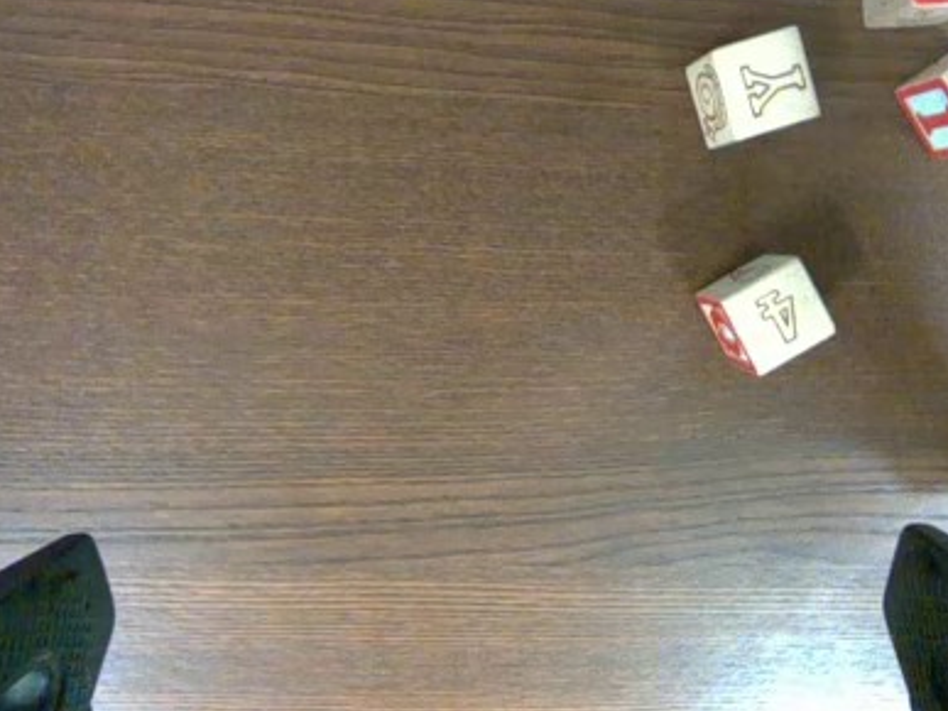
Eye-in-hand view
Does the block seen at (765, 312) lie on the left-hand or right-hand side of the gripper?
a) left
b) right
b
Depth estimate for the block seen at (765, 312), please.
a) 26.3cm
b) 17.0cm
a
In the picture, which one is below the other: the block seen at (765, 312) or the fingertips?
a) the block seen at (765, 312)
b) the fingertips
b
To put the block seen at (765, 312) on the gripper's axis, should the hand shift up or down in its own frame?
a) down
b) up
a
